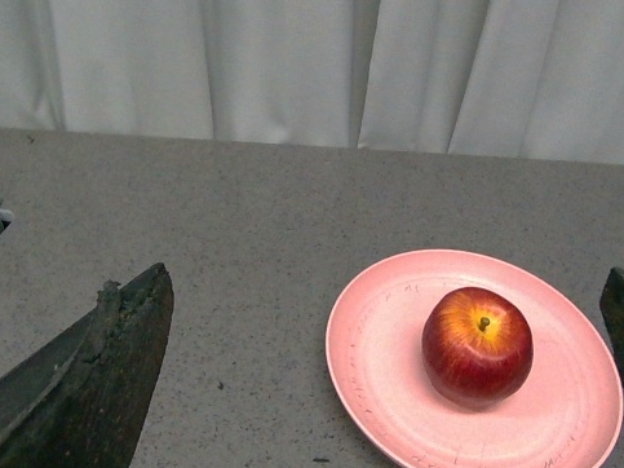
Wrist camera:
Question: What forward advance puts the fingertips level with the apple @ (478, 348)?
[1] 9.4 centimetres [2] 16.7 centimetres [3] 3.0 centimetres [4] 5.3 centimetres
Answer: [2] 16.7 centimetres

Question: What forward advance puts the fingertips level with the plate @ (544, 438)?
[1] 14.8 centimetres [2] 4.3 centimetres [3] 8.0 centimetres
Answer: [1] 14.8 centimetres

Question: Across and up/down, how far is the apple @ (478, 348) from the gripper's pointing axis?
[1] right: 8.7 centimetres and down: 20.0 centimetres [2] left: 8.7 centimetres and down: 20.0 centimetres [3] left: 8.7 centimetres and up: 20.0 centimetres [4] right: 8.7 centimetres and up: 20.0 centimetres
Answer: [1] right: 8.7 centimetres and down: 20.0 centimetres

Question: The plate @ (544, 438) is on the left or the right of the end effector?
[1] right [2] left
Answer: [1] right

